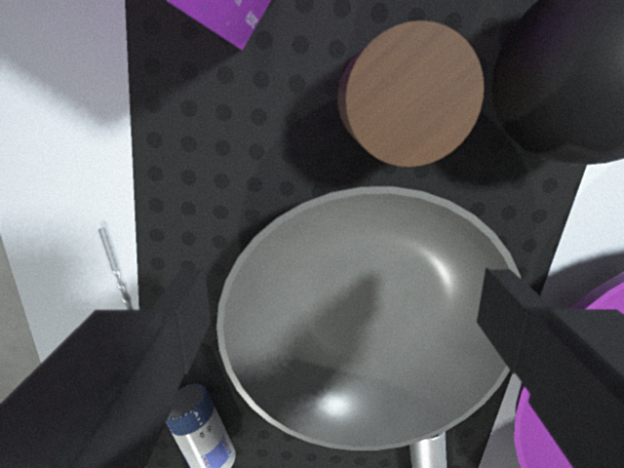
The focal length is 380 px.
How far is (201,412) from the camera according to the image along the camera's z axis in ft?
0.692

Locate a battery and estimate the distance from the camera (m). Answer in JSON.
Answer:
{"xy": [200, 429], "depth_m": 0.211}

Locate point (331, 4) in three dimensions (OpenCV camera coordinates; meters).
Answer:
(0.008, -0.097, 0.162)

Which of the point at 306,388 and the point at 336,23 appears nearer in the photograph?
the point at 336,23

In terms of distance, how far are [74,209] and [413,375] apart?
0.202m

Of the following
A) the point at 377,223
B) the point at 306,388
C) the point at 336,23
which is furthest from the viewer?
the point at 306,388

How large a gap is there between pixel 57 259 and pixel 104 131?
2.98 inches

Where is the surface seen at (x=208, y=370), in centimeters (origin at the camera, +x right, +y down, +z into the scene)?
(-6.1, 8.0, 22.6)

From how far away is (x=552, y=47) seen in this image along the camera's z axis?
12.1cm

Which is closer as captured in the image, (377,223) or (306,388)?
(377,223)

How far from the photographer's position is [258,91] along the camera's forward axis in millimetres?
173

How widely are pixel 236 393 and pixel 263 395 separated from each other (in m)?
0.038

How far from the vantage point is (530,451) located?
210 mm

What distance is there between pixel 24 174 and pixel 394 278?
191 mm

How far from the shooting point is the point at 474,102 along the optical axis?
13.3 centimetres

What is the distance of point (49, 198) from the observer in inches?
7.50

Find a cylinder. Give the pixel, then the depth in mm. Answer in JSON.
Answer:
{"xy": [411, 94], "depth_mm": 132}

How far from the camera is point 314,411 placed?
0.213 m

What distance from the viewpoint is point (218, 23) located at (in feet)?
0.388

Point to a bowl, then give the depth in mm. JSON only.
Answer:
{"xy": [364, 319], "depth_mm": 210}
